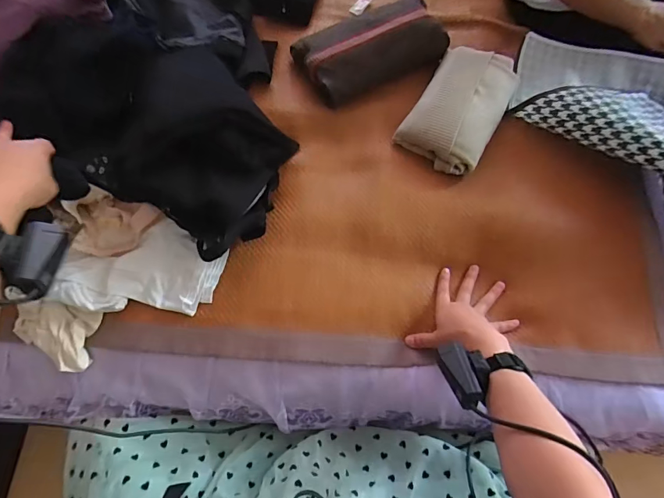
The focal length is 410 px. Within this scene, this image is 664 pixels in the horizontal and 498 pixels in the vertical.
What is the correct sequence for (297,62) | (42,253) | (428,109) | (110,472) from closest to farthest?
(42,253), (110,472), (428,109), (297,62)

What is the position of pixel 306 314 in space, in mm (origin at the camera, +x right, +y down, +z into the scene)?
(-37, 95, 593)

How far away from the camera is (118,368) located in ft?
1.981

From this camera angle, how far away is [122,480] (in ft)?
1.762

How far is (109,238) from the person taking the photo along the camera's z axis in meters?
0.618

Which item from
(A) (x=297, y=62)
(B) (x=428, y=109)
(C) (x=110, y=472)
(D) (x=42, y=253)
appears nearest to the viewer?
(D) (x=42, y=253)

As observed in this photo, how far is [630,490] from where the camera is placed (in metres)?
1.055

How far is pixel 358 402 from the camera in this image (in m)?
0.597

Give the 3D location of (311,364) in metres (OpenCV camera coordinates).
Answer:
(-0.028, 0.162, 0.574)

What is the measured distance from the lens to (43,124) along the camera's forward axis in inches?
21.53

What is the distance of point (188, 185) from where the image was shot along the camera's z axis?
1.839ft

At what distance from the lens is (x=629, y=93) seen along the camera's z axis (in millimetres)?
691

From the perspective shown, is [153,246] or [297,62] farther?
[297,62]

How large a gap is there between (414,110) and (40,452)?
117.4 centimetres

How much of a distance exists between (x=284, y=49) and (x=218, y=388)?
0.618m

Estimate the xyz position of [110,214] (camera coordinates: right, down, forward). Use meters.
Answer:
(-0.323, -0.050, 0.597)

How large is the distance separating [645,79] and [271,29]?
2.264ft

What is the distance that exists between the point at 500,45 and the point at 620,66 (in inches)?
8.16

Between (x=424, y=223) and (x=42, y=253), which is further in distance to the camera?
(x=424, y=223)

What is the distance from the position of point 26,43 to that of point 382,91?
524mm

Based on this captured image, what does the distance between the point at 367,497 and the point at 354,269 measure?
310 millimetres

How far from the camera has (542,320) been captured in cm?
60.9

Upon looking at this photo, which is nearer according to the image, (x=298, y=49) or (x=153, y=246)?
(x=153, y=246)
